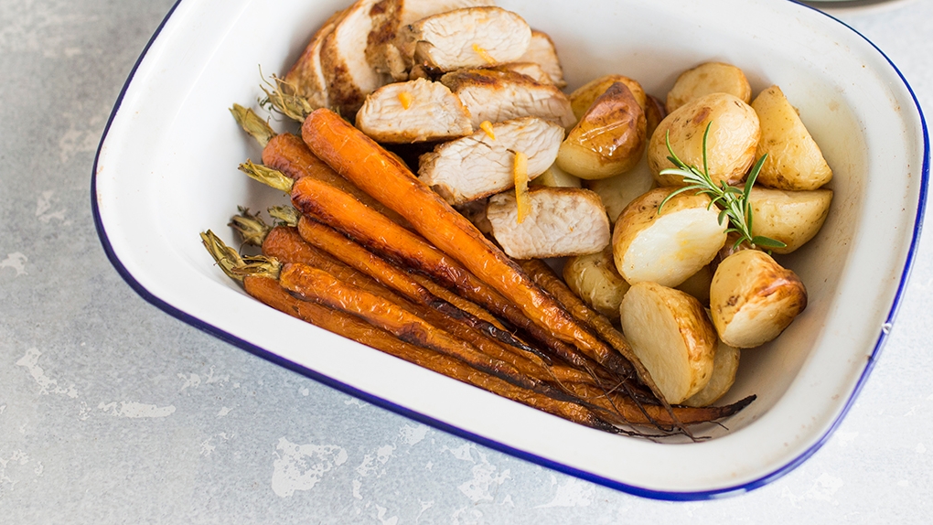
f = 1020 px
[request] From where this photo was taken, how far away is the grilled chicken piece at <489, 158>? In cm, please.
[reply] 42.4 cm
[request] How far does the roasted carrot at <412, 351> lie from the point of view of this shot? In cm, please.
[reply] 39.6 cm
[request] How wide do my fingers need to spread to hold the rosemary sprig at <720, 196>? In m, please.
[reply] 0.046 m
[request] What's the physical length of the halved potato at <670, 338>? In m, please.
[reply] 0.045 m
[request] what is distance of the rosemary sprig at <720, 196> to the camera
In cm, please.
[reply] 39.2 cm
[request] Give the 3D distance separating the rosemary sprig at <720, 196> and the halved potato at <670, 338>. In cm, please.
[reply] 5.8 cm
